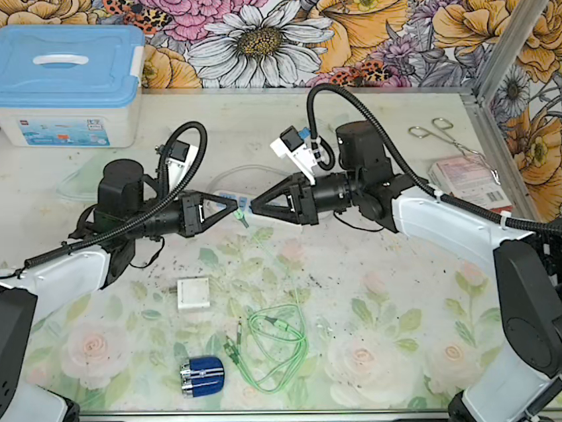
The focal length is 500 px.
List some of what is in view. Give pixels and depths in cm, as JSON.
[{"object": "metal surgical scissors", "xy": [439, 125], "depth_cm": 117.5}, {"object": "blue lid storage box", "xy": [43, 103], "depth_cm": 99.1}]
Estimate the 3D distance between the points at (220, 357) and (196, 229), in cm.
24.1
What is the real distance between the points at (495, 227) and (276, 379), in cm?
46.1
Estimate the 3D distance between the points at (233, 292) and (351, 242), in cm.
25.1
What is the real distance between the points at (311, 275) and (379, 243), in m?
0.156
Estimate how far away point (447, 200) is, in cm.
61.5
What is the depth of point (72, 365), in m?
0.835
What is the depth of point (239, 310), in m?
0.901
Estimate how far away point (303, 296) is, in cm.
90.9
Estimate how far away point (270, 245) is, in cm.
98.0
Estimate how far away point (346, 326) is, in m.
0.879
